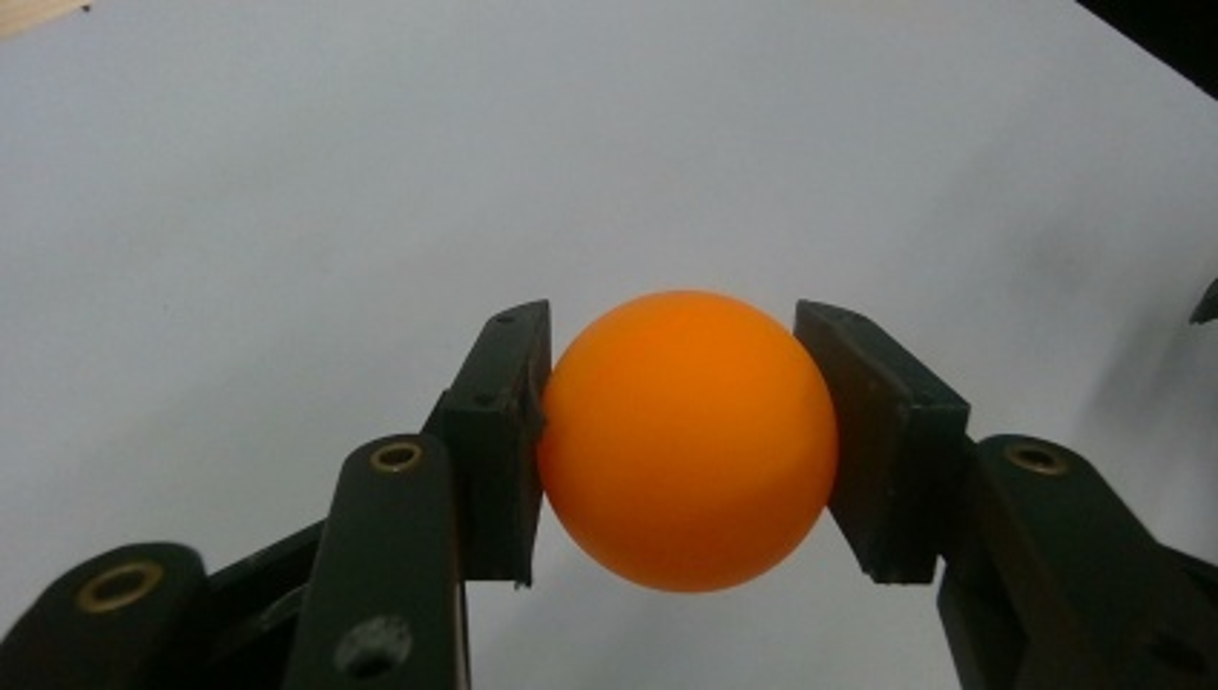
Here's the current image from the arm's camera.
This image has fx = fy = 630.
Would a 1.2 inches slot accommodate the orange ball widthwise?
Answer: no
